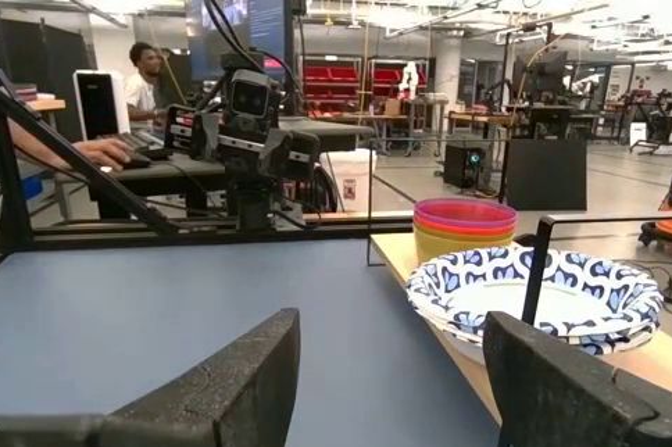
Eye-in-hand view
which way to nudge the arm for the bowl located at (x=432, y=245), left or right right
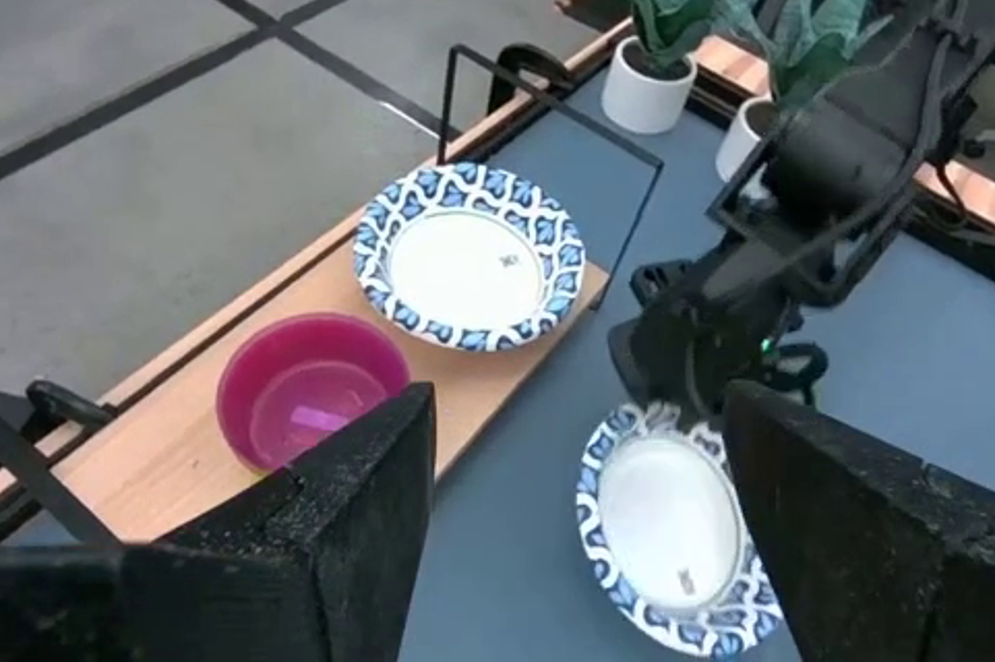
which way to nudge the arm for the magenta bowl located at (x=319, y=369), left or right left
